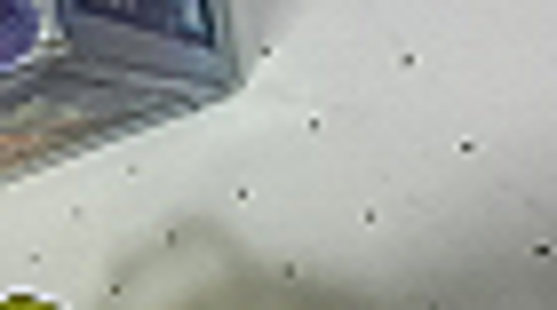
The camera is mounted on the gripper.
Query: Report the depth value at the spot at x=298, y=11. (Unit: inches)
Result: Its depth is about 6.6 in.
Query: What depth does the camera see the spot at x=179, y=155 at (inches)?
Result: About 7.2 in.
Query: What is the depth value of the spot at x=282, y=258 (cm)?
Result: I'd estimate 16.7 cm.
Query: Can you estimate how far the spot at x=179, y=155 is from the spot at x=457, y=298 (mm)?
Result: Straight line: 77 mm.
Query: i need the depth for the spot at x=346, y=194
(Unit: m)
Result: Roughly 0.160 m.
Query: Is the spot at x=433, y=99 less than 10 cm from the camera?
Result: no
